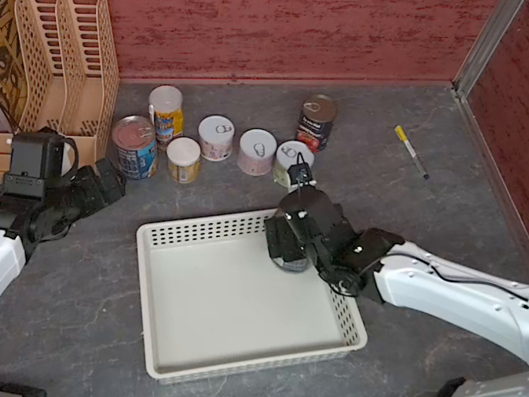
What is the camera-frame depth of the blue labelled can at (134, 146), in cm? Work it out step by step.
Edges: (131, 113), (138, 180)
Real span ~ 13.3 cm
Span in pixels = sqrt((138 - 131)**2 + (180 - 113)**2) = 67 px
Focal length ~ 510 px
Distance from the camera = focal length * real span / span in pixels = 510 * 13.3 / 67 = 101.2 cm
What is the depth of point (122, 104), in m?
1.188
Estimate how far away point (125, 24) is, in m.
1.131
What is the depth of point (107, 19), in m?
1.087
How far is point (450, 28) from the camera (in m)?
1.149
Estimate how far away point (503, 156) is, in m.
1.120
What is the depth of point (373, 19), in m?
1.128
